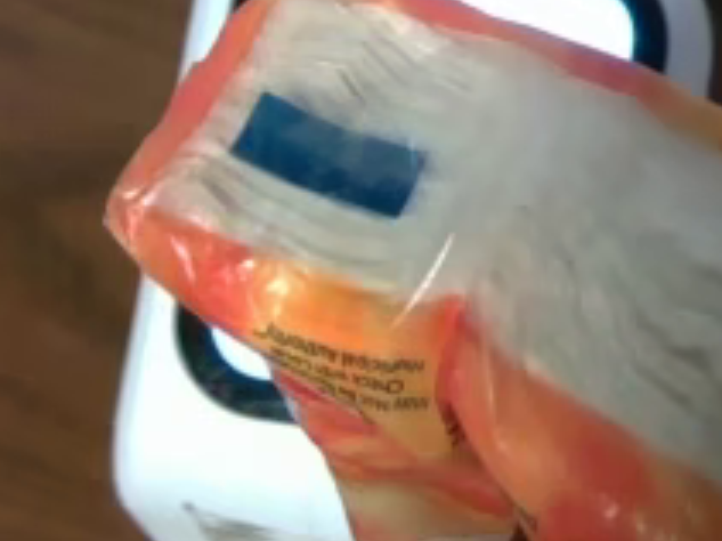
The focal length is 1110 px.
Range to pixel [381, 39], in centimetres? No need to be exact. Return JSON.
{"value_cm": 8}
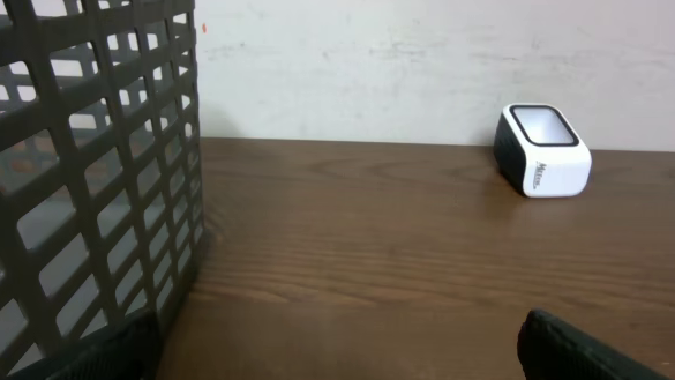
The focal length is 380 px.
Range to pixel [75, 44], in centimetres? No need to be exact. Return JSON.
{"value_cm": 14}
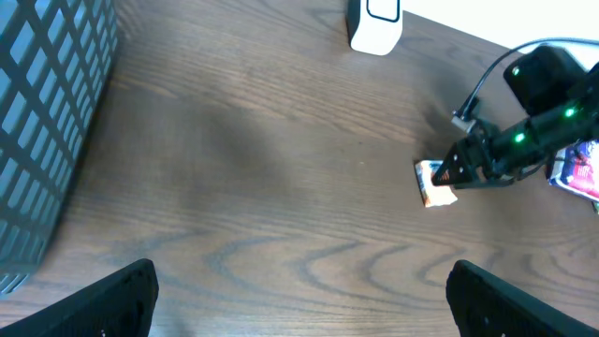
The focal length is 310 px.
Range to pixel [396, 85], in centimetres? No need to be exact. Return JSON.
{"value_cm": 59}
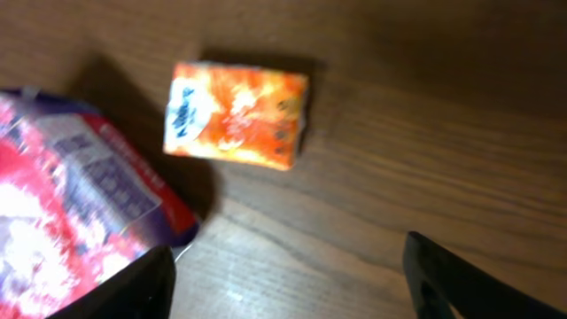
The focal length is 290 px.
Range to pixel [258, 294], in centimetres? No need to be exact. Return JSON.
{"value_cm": 20}
